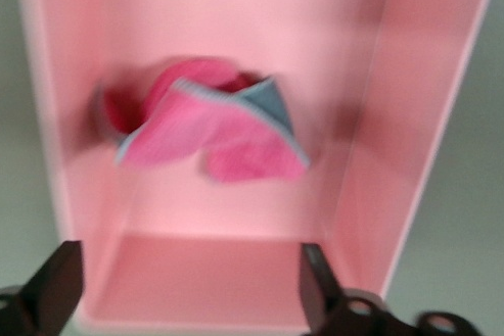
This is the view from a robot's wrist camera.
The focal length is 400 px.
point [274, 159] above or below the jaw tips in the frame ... Above.
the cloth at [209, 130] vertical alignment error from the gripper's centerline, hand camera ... Up 27 mm.
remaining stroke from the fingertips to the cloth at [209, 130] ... 151 mm.
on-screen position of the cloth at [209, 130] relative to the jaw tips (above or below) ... Above.
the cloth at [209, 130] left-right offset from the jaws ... Right 3 mm.
